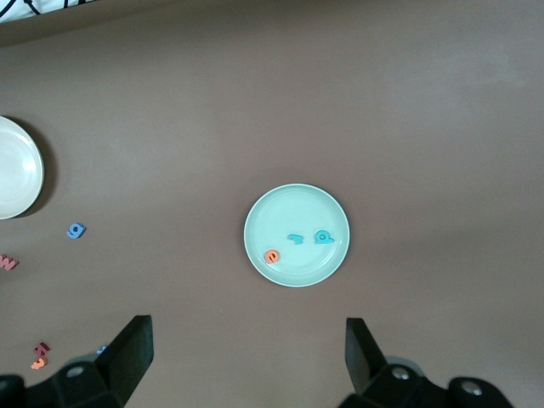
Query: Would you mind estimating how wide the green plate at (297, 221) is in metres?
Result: 0.198 metres
